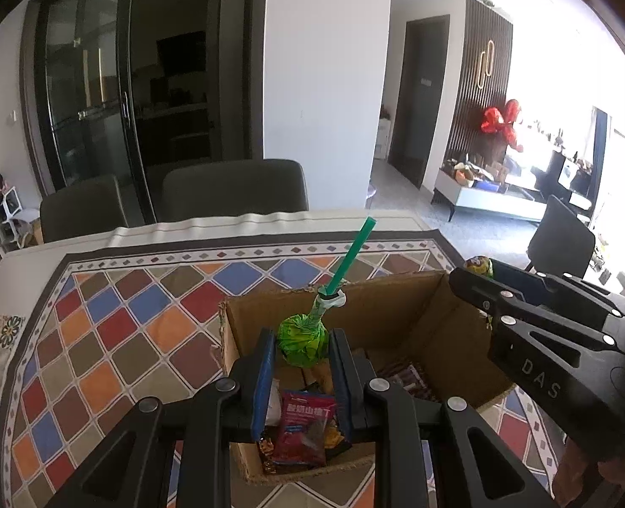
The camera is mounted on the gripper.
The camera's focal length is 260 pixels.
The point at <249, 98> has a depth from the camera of 106.1 cm.
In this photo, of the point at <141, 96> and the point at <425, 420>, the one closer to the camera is the point at <425, 420>.
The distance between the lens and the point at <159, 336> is 32.6 cm.
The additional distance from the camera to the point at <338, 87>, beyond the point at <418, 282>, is 82.5 cm.
